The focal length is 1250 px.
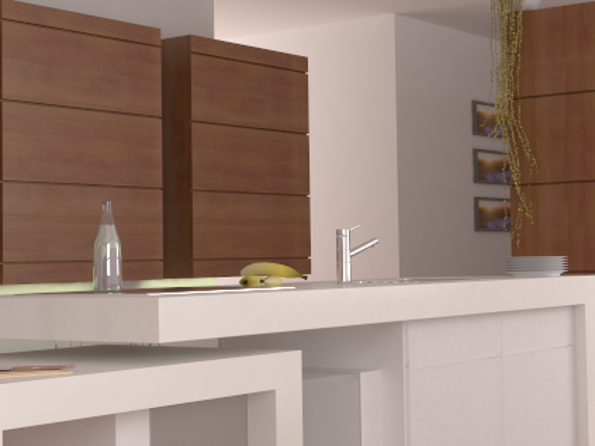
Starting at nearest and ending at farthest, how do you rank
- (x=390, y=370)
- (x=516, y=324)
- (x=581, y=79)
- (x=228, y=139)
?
(x=390, y=370), (x=516, y=324), (x=581, y=79), (x=228, y=139)

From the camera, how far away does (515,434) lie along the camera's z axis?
13.2 feet

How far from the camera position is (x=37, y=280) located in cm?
550

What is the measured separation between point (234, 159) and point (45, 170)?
1.18 meters

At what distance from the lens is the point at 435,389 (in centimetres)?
368

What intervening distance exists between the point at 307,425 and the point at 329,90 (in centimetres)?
539

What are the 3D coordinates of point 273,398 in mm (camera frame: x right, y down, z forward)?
(-56, 437, 3141)

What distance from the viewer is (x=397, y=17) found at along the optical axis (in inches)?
325

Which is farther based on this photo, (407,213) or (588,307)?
(407,213)

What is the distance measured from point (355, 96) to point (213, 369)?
561 cm

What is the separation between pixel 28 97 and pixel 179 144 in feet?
3.21

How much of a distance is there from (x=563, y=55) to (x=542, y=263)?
154 centimetres

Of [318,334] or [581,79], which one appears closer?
[318,334]

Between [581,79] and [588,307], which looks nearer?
[588,307]

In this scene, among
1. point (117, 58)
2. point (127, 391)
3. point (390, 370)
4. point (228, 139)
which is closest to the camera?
point (127, 391)

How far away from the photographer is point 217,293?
10.1 feet

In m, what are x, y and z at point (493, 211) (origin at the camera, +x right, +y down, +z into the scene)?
(1.44, -0.08, 9.10)

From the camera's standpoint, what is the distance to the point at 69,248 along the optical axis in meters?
5.64

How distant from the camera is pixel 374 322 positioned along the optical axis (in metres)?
3.40

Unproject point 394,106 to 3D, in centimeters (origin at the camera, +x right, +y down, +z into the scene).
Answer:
(64, -77, 821)

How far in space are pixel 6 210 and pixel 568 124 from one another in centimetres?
244

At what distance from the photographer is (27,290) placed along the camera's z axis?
5926mm

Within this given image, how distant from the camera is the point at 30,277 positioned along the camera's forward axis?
5.48m
